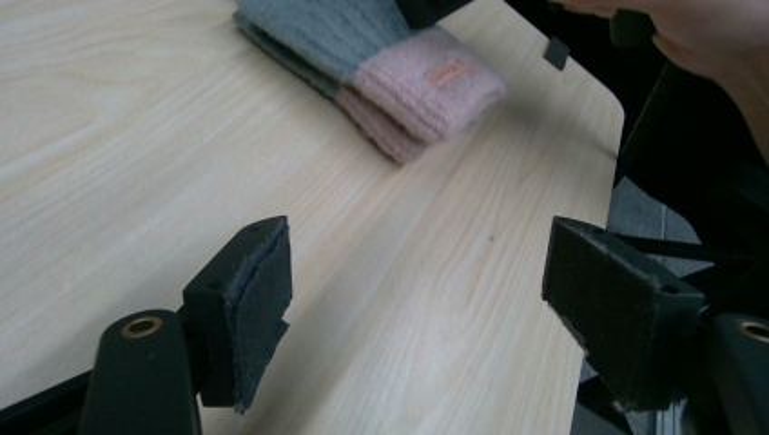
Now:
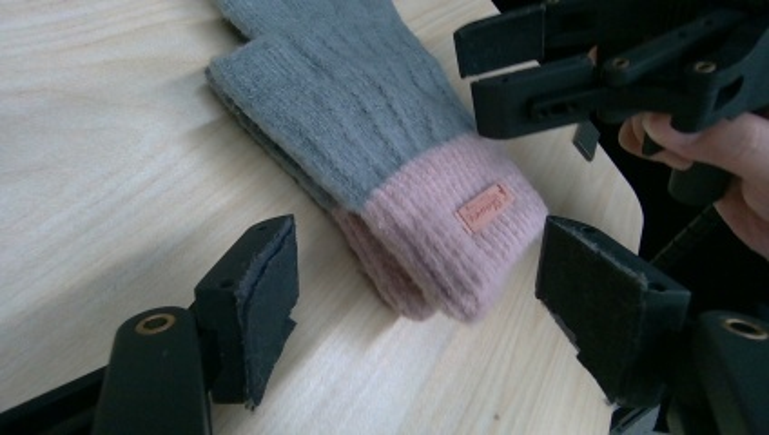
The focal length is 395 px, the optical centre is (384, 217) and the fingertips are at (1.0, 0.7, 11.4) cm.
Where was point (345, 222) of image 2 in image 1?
[346, 100]
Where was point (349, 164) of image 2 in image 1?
[340, 52]
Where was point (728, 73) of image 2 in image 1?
out of view
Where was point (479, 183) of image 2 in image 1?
[440, 58]
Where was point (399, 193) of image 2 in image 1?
[378, 63]
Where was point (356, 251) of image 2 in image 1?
[358, 121]
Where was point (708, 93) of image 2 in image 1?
out of view
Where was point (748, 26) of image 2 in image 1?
out of view
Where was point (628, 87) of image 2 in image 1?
out of view
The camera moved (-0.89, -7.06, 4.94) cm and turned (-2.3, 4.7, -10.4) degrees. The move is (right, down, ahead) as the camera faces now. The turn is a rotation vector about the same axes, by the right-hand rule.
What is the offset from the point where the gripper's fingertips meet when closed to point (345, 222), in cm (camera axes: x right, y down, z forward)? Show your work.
Same point in image 1: (346, 100)
Lens distortion: small
With the camera's turn undone = (346, 100) rotated by (2.3, -4.7, 10.4) degrees = (336, 73)
Disparity in y = 73 − 222 = -149 px
Pixels from centre = 73 − 217 = -144 px
Depth = (focal length × move down − pixels from centre × move ahead) / disparity = (395 × (-7.06) − (-144) × 4.94) / (-149) = (-2788.7 − (-711.36)) / (-149) = -2077.34 / (-149) = 13.9 cm
Right of the camera = (x − centre x) × depth / focal length = (345 − 384) × 13.9 / 395 = -1.4 cm
Down from the camera = (y − centre y) × depth / focal length = (222 − 217) × 13.9 / 395 = 0.2 cm
Offset = (right, down, depth) − fingertips = (-1.4, 0.2, 13.9) − (1.0, 0.7, 11.4) = (-2.4, -0.5, 2.5) cm
Would closing now pinch that exact spot? no
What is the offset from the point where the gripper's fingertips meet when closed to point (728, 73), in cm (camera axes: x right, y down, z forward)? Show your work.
Same point in image 1: out of view, so can't triangulate
Depth ≈ 11.3 cm
Right of the camera = (x − centre x) × depth / focal length = (728 − 384) × 11.3 / 395 = 9.8 cm
Down from the camera = (y − centre y) × depth / focal length = (73 − 217) × 11.3 / 395 = -4.1 cm
Offset = (right, down, depth) − fingertips = (9.8, -4.1, 11.3) − (1.0, 0.7, 11.4) = (8.8, -4.8, -0.1) cm
Would closing now pinch that exact spot? no
